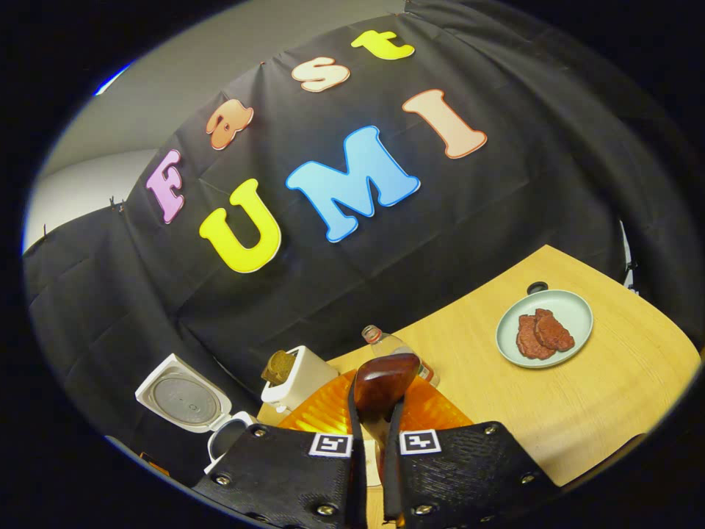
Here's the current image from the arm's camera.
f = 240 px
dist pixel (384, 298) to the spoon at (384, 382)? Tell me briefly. Straight-line distance, pixel (384, 298) to the spoon at (384, 382): 66.8 cm.
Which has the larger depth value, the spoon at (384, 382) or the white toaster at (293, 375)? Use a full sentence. Between the spoon at (384, 382) and the white toaster at (293, 375), the more distant from the lens is the white toaster.
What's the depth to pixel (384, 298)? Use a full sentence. The picture puts pixel (384, 298) at a depth of 75.0 cm.
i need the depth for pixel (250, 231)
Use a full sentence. The camera is separated from pixel (250, 231) by 77.0 cm.
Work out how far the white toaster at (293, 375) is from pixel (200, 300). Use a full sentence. distance from the white toaster at (293, 375) to pixel (200, 300) is roughly 62.7 cm
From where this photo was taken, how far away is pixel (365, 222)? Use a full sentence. Along the camera's viewing axis, pixel (365, 222) is 69.8 cm out.
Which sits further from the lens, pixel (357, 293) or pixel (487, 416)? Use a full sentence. From the camera's viewpoint, the farther of pixel (487, 416) and pixel (357, 293) is pixel (357, 293).
